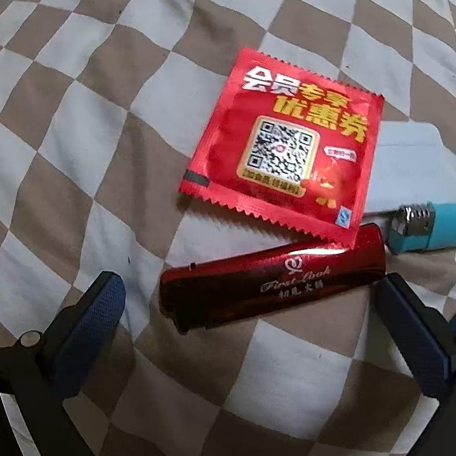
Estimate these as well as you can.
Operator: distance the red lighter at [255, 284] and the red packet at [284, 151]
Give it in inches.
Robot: 1.8 in
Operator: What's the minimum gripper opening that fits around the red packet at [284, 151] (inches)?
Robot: 2.5 in
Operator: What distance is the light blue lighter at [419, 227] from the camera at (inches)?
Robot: 3.9 in
